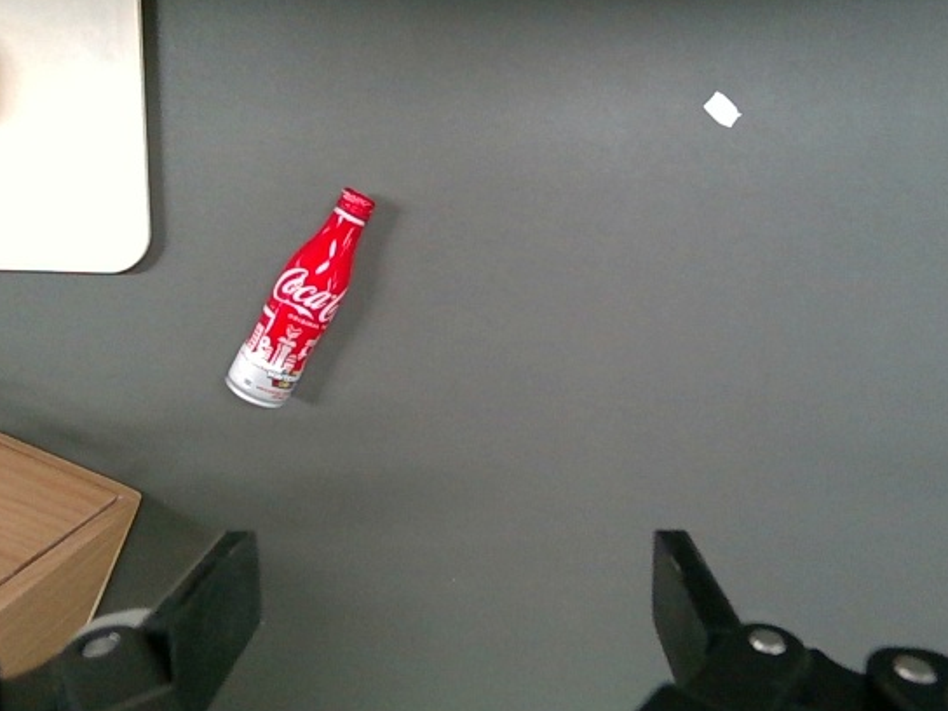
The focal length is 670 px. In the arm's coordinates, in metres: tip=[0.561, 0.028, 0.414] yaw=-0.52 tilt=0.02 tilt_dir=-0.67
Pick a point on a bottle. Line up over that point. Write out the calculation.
Bottle: pixel (311, 290)
Spot straight below the gripper: (472, 310)
Gap right in the picture ≈ -0.125 m
Gap up in the picture ≈ 0.024 m
Picture right, in the arm's axes = (cos(yaw), sin(yaw)) = (cos(-0.52), sin(-0.52)) = (0.868, -0.497)
Picture up, in the arm's axes = (-sin(yaw), cos(yaw)) = (0.497, 0.868)
Move = gap right * picture right + gap up * picture up = -0.125 * (0.868, -0.497) + 0.024 * (0.497, 0.868) = (-0.097, 0.083) m
Target = tip + move = (0.561, 0.028) + (-0.097, 0.083) = (0.464, 0.111) m
Distance to move = sqrt((-0.097)^2 + 0.083^2) = 0.128 m
Lined up to begin with (within 0.02 m)? 0.128 >= 0.02, so no
